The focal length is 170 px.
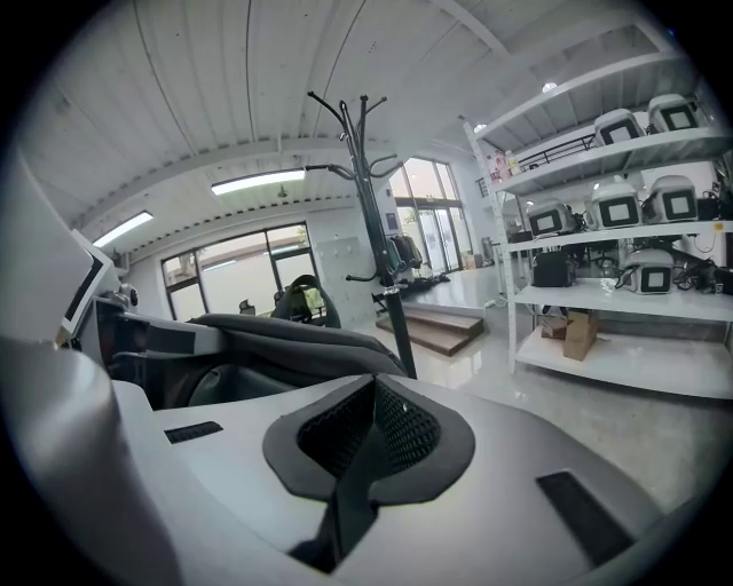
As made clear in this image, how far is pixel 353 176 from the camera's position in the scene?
1.549 feet

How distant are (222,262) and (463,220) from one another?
264.89 inches

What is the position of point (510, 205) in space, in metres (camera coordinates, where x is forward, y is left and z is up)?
(4.515, -4.511, 2.914)

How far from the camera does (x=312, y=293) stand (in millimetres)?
3174

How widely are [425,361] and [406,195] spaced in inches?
173.24

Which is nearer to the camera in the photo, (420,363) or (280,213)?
(420,363)

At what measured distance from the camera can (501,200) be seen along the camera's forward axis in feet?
3.059

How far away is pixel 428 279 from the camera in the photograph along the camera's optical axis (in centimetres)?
415.0

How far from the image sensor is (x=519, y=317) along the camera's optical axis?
4.894 ft

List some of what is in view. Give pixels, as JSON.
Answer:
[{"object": "thin strap", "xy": [347, 486]}]

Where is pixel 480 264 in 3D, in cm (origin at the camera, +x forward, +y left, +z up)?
(493.1, -333.6, 87.7)

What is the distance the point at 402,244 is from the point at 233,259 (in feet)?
12.000

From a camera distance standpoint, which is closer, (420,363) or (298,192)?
(420,363)

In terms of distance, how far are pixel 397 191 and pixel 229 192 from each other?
3895mm

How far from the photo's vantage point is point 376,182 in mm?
2852

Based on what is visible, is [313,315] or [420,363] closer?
[420,363]

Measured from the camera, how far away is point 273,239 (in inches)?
127.26

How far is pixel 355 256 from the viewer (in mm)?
3438
